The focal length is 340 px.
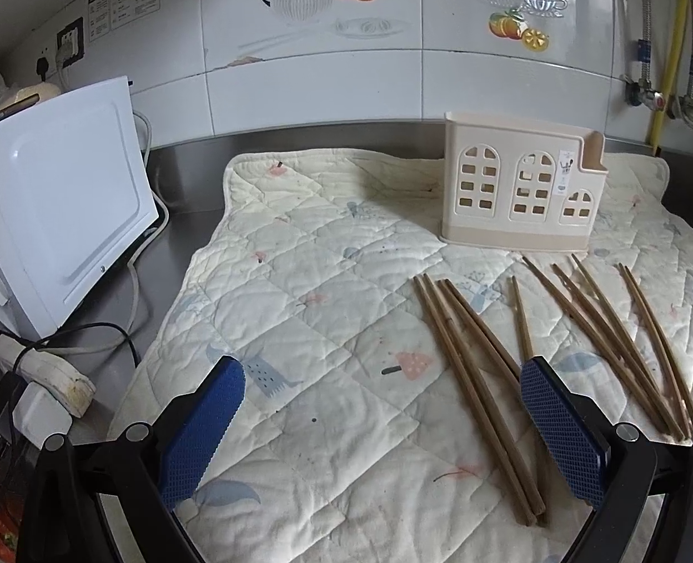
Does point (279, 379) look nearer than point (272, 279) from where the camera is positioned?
Yes

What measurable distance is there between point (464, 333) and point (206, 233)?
15.44 inches

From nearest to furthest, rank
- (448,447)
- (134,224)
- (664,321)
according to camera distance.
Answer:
(448,447)
(664,321)
(134,224)

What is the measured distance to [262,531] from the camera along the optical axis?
0.153m

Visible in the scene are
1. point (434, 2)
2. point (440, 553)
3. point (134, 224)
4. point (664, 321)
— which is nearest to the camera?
point (440, 553)

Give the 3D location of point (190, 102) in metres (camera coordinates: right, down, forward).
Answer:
(-0.261, -0.282, 0.457)

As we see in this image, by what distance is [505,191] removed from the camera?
0.325m

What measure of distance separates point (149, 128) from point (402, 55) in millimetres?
435

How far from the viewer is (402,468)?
0.183 m

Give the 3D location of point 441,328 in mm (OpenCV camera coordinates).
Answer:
(77, 39, 269)

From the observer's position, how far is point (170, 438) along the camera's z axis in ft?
0.232

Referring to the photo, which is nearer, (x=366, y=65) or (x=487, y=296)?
(x=487, y=296)

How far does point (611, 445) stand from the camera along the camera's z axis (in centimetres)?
5.7

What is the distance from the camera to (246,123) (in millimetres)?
480

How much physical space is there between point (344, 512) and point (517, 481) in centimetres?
10.4

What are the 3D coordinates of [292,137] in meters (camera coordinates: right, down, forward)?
(-0.083, -0.209, 0.467)

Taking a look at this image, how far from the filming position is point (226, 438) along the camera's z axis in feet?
0.676

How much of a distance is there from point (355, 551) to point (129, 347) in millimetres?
279

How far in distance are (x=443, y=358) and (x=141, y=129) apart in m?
0.592

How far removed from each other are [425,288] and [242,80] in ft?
1.335

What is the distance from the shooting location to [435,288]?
1.034 feet

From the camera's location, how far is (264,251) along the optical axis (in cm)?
39.6
